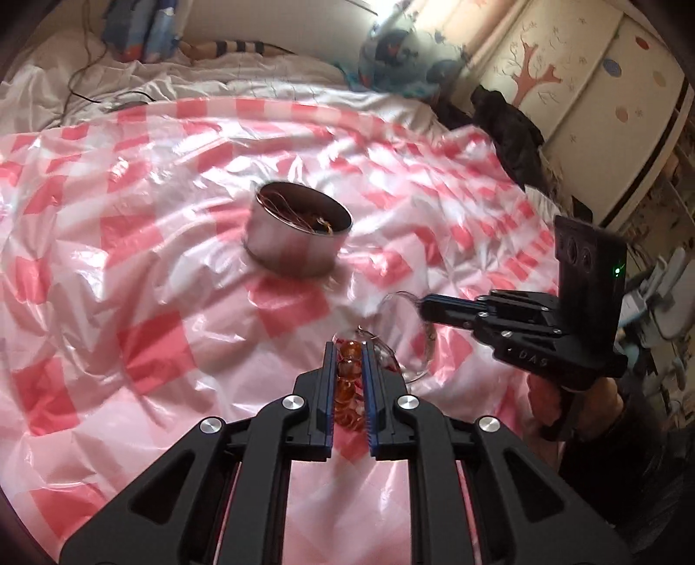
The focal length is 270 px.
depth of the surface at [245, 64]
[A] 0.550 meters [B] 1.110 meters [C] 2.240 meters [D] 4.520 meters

A

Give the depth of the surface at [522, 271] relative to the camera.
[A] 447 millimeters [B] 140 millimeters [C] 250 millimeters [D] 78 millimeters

A

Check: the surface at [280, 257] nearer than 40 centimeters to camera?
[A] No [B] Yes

B

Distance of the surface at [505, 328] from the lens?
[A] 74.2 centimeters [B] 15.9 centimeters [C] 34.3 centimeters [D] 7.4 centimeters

B

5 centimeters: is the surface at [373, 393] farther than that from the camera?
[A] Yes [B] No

A

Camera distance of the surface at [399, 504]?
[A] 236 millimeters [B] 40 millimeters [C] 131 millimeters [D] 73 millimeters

C

